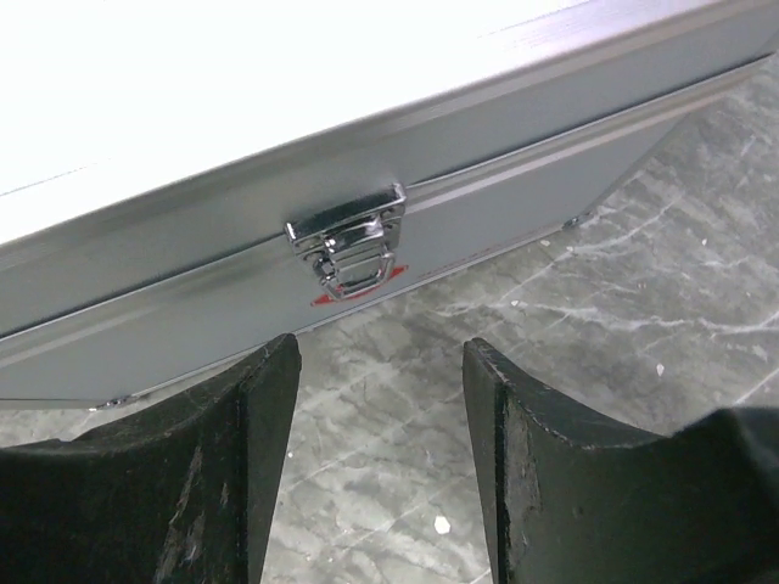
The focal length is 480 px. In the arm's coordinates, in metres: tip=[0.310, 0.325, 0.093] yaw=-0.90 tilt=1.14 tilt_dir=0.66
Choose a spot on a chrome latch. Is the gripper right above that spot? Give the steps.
Chrome latch: at (347, 242)
Where the gripper would land: (387, 368)
Gap right in the picture ≈ -0.011 m
Gap up in the picture ≈ 0.017 m
Picture right, in the arm's axes = (cos(yaw), sin(yaw)) = (cos(-0.90), sin(-0.90)) = (0.622, -0.783)
Picture up, in the arm's axes = (-sin(yaw), cos(yaw)) = (0.783, 0.622)
Move = gap right × picture right + gap up × picture up = -0.011 × (0.622, -0.783) + 0.017 × (0.783, 0.622) = (0.006, 0.019) m
Target = tip + move = (0.310, 0.325) + (0.006, 0.019) = (0.316, 0.344) m
Length of the move = √(0.006² + 0.019²) = 0.01992 m
Lined up (within 0.02 m)? 0.01992 < 0.02, so yes
